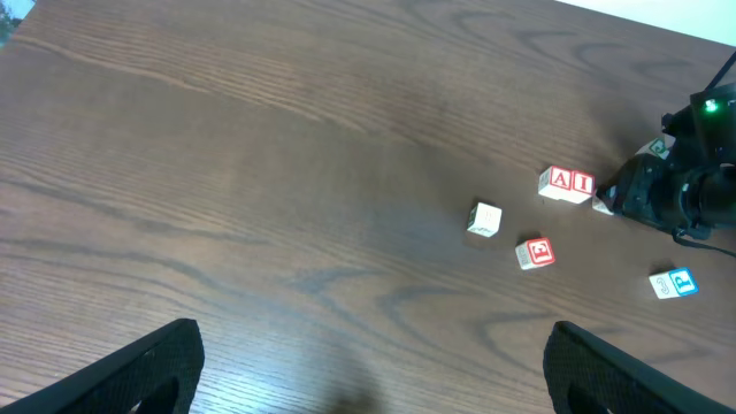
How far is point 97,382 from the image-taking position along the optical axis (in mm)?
62

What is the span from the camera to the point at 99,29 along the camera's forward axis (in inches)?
20.90

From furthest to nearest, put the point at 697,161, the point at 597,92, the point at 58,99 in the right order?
the point at 597,92
the point at 58,99
the point at 697,161

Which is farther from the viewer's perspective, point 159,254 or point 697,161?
point 159,254

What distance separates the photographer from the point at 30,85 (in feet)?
1.61

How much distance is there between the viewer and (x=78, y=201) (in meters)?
0.45

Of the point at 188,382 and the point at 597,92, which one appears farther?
the point at 597,92

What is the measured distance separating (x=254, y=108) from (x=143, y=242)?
220 mm

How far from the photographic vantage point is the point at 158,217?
447mm

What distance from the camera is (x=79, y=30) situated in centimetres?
52.7

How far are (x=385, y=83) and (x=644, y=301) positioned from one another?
44.8cm

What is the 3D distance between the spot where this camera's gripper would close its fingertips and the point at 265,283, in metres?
0.36

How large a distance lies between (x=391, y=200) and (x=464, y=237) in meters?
0.10

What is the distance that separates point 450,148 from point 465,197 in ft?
0.24

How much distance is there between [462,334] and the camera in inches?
17.08

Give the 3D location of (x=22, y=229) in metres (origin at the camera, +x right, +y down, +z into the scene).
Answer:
(-0.404, 0.025, 0.428)

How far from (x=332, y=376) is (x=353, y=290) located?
96mm

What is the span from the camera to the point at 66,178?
1.485 feet

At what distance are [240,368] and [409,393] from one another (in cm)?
18.6

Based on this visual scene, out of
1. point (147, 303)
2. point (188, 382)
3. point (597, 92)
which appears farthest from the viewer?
point (597, 92)

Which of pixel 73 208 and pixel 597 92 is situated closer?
pixel 73 208

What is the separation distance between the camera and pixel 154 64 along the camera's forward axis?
0.52 meters

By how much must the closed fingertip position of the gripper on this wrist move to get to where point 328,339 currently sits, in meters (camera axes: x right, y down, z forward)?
(-0.047, 0.115, 0.324)

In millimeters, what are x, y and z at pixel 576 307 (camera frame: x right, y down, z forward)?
(253, 123, 457)

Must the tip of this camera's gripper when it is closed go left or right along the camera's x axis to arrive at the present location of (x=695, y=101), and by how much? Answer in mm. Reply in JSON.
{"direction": "right", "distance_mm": 271}

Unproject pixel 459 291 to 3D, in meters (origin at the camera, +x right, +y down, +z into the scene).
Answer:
(0.107, 0.101, 0.450)

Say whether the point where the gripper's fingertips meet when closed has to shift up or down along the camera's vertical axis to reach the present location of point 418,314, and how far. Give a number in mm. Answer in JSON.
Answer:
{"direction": "down", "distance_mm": 91}
